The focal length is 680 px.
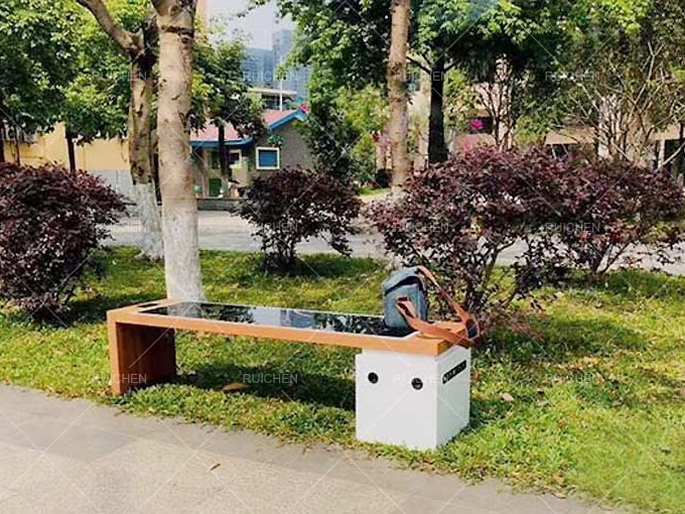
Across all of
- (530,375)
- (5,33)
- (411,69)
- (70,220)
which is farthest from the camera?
(411,69)

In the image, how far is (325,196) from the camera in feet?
26.2

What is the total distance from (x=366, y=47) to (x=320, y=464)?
10233 mm

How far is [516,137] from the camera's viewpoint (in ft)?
48.3

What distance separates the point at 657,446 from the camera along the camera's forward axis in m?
3.33

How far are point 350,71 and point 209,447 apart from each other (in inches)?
403

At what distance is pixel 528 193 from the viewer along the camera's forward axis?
14.2 ft

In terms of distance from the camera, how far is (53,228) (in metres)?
5.56

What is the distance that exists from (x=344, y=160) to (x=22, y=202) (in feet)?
67.0

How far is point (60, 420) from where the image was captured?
12.6 ft

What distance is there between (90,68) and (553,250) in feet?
50.5

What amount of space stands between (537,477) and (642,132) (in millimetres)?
11795

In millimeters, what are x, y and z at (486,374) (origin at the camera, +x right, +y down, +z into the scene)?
(935, 765, 4499)

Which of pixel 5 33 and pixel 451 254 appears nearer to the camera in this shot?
pixel 451 254

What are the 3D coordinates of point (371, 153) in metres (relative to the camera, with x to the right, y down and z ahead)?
(1.13, -4.08, 27.10)

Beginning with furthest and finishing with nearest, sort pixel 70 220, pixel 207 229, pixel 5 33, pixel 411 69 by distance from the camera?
1. pixel 207 229
2. pixel 411 69
3. pixel 5 33
4. pixel 70 220

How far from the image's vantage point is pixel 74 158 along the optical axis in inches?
968

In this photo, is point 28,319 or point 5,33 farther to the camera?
point 5,33

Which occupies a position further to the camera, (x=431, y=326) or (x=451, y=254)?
(x=451, y=254)

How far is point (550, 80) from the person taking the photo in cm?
1387

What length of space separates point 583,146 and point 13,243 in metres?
5.29

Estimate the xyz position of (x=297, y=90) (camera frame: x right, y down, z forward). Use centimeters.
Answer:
(-160, -593, 2432)

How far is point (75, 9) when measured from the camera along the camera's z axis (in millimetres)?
12611
